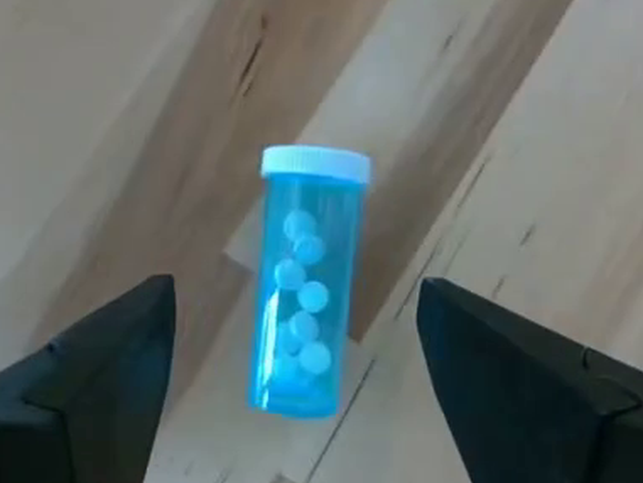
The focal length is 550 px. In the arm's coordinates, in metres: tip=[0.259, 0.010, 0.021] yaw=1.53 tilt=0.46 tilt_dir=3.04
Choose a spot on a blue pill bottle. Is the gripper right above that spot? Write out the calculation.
Blue pill bottle: at (302, 281)
Spot straight below the gripper: (297, 297)
Error right in the image ≈ 0.002 m
Error up in the image ≈ 0.004 m
Image right, in the arm's axes = (cos(yaw), sin(yaw)) = (cos(1.53), sin(1.53)) = (0.041, 0.999)
Image up, in the arm's axes = (-sin(yaw), cos(yaw)) = (-0.999, 0.041)
Move = error right · image right + error up · image up = 0.002 · (0.041, 0.999) + 0.004 · (-0.999, 0.041) = (-0.004, 0.002) m
New position = tip + move = (0.259, 0.010) + (-0.004, 0.002) = (0.255, 0.012) m
Distance to move = √((-0.004)² + 0.002²) = 0.004 m
Lined up (within 0.02 m)? 0.004 < 0.02, so yes
